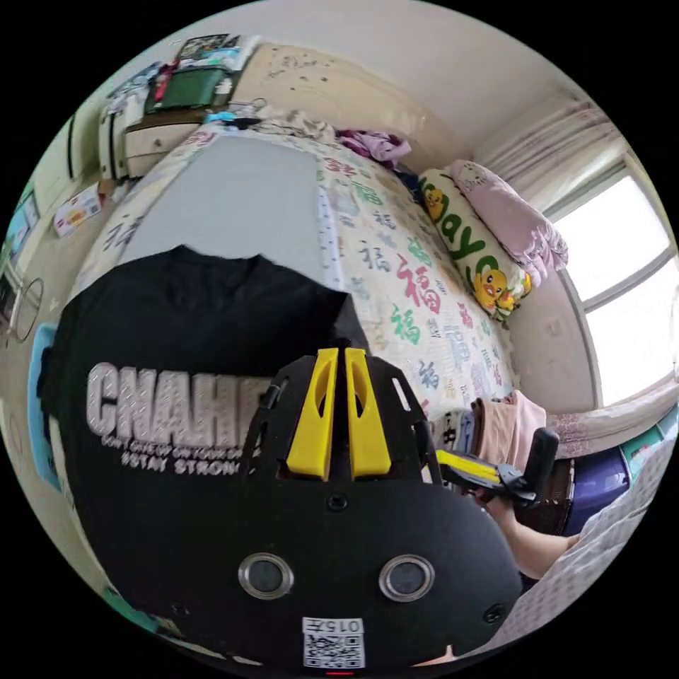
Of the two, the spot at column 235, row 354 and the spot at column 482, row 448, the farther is the spot at column 482, row 448.
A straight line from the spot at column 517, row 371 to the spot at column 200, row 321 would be 68 in long.
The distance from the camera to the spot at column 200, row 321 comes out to 12 in.
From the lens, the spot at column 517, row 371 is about 43 in away.
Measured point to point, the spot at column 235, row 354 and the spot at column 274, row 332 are 3 in apart.
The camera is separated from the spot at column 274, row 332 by 14 in.
